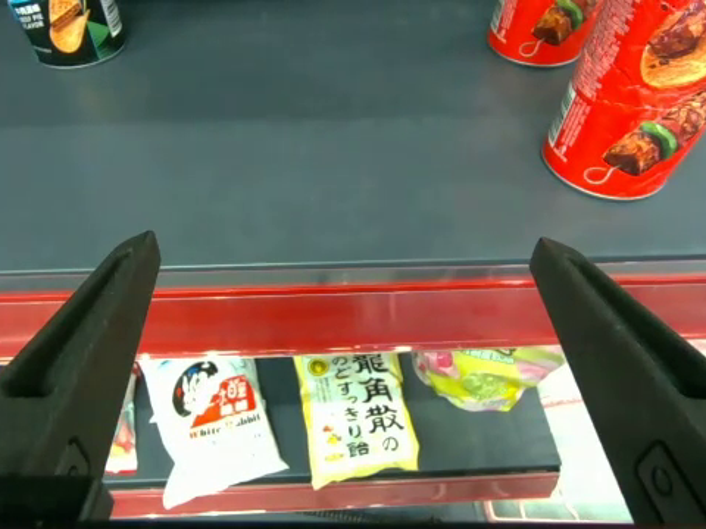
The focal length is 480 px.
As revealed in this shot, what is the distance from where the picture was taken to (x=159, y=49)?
332mm

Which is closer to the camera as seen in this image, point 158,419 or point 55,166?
point 55,166

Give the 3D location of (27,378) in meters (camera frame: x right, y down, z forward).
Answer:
(-0.055, 0.019, 0.077)

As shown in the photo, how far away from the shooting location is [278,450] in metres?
0.536

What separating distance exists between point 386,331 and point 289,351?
0.150ft

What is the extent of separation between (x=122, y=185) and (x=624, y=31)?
240mm

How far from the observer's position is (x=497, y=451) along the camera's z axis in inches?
22.24

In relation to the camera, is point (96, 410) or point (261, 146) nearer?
point (96, 410)

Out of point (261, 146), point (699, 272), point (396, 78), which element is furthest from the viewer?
point (396, 78)

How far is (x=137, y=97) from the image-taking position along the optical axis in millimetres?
294

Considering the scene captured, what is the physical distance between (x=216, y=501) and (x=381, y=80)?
44.6 centimetres

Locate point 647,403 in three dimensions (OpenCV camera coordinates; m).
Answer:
(0.051, 0.024, 0.089)

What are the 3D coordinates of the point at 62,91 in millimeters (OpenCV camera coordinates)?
(-186, -111, 296)

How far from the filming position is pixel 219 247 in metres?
0.220

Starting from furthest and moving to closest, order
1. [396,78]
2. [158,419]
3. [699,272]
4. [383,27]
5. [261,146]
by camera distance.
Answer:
[158,419] → [383,27] → [396,78] → [261,146] → [699,272]

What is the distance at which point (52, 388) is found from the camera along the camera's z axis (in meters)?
0.078

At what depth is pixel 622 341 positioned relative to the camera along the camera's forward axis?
97mm

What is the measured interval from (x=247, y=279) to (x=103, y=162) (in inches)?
4.63

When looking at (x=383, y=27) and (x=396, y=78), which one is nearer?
(x=396, y=78)

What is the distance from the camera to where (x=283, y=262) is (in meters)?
0.216

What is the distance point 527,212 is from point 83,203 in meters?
0.221

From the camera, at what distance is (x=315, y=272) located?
0.703 ft

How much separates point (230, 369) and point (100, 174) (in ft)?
1.081
